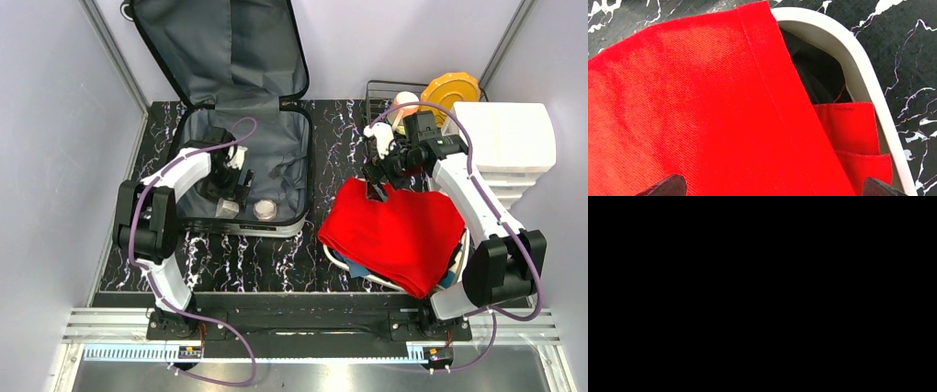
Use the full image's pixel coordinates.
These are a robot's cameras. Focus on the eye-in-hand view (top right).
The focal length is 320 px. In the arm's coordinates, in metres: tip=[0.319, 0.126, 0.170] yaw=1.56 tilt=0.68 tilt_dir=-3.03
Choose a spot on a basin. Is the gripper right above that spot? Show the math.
Basin: at (857, 70)
Where the gripper would land: (778, 171)
Error right in the picture ≈ 0.049 m
Error up in the picture ≈ 0.057 m
Picture right, in the arm's axes = (cos(yaw), sin(yaw)) = (cos(1.56), sin(1.56)) = (0.011, 1.000)
Picture up, in the arm's axes = (-sin(yaw), cos(yaw)) = (-1.000, 0.011)
Move = error right × picture right + error up × picture up = 0.049 × (0.011, 1.000) + 0.057 × (-1.000, 0.011) = (-0.056, 0.050) m
New position = tip + move = (0.319, 0.126) + (-0.056, 0.050) = (0.263, 0.176) m
Length of the move = √((-0.056)² + 0.050²) = 0.075 m
Lined up (within 0.02 m)? 0.075 ≥ 0.02, so no
